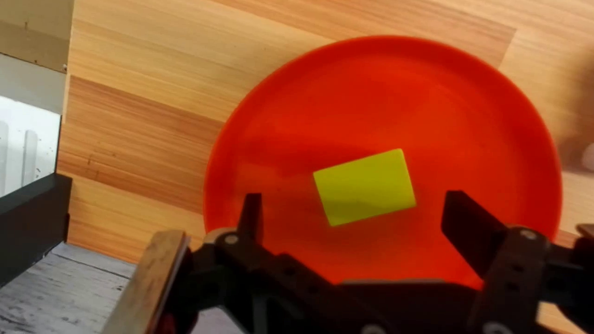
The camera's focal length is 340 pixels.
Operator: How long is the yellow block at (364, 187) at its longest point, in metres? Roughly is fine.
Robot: 0.05 m.
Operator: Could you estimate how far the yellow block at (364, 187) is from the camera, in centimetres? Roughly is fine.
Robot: 19 cm.
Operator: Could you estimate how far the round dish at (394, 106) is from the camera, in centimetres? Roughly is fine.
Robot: 19 cm.
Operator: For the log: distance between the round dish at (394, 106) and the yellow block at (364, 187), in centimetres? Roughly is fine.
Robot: 5 cm.
